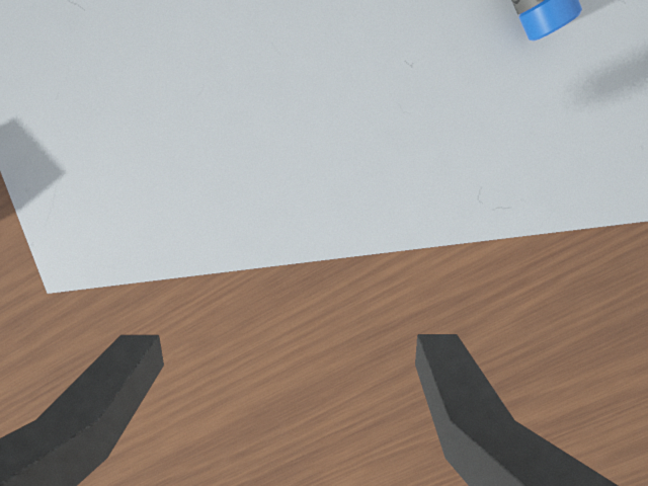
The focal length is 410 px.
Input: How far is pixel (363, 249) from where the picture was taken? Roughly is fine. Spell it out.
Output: Eighteen centimetres
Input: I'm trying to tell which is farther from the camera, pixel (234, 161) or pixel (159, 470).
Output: Pixel (159, 470)
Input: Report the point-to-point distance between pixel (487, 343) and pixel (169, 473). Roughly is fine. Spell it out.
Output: Eighteen centimetres
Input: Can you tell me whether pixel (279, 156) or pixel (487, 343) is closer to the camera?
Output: Pixel (279, 156)
